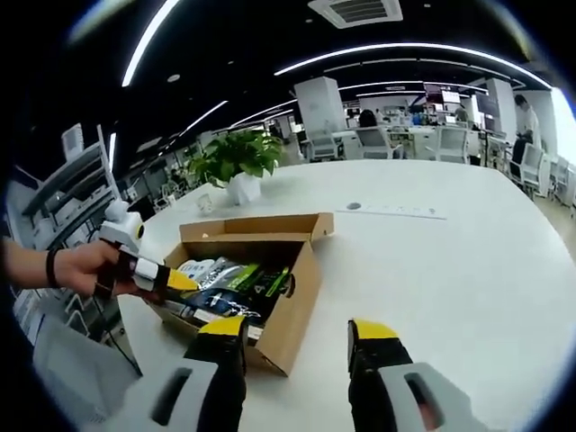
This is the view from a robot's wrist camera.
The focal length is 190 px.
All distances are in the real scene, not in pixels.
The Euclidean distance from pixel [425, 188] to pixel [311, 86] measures 5.585 m.
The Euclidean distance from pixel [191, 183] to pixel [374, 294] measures 5.632 m.
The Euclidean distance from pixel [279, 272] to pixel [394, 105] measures 6.710 m.
